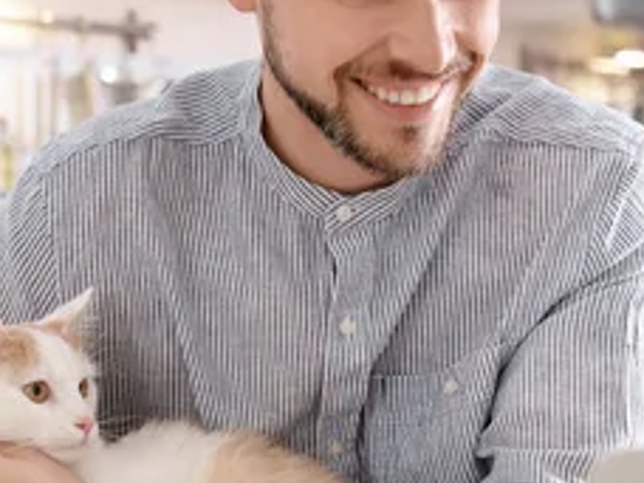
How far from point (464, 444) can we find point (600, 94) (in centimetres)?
292

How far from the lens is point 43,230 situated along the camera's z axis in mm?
1714

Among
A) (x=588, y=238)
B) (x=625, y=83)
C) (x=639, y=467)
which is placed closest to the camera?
(x=639, y=467)

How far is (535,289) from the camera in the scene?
5.41 feet

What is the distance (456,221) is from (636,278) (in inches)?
5.9

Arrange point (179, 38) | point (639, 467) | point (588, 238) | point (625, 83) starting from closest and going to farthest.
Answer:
point (639, 467) → point (588, 238) → point (179, 38) → point (625, 83)

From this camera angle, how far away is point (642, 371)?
1.60 m

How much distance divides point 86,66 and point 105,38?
0.36 ft

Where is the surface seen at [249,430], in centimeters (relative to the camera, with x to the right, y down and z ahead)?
(-5, 14, 163)

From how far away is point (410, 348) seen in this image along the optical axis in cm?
169

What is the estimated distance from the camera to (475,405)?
1.66m

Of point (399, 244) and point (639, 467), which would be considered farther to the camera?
point (399, 244)

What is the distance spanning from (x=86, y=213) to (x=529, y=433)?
1.28ft

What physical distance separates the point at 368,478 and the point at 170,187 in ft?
0.89

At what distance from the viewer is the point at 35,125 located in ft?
10.2

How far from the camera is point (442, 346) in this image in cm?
169

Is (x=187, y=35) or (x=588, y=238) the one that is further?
(x=187, y=35)

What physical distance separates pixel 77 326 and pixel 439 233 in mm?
300

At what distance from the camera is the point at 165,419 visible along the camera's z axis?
169 centimetres

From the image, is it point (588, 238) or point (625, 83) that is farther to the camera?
point (625, 83)

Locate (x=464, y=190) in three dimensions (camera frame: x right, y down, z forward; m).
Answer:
(0.11, -0.04, 1.70)

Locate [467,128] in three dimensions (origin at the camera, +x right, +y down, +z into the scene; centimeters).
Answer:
(11, -9, 172)

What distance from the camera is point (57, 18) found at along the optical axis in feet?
10.2
